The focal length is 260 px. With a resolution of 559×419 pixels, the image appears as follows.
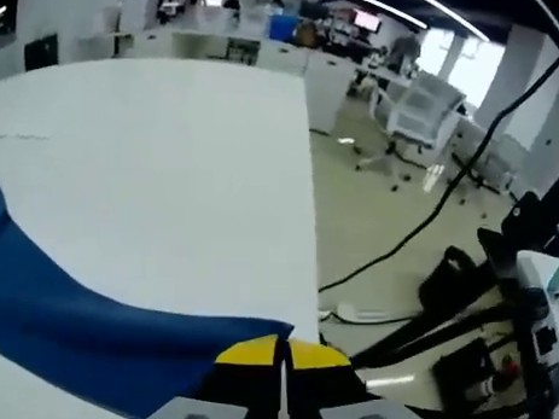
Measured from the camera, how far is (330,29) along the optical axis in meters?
4.681

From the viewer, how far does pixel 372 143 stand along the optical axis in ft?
8.185

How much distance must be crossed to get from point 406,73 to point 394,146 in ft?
4.971

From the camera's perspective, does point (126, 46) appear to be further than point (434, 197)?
Yes

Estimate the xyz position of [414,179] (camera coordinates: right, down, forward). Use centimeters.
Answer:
(126.0, -30.0, 215.5)

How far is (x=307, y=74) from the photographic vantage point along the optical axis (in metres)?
1.889

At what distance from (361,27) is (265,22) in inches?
118.56

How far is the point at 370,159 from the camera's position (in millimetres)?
1926

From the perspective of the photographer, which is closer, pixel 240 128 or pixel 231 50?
pixel 240 128

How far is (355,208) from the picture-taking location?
1607 millimetres

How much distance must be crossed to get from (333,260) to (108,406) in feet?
4.037

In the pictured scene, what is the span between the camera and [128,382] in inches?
4.82

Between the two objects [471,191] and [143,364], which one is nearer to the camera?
[143,364]

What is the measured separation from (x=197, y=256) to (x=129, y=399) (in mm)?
135

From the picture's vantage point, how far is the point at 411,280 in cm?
127.6

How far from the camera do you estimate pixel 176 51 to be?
188.9 centimetres

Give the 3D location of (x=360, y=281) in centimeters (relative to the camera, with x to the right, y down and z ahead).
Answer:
(40.6, 36.0, 120.4)
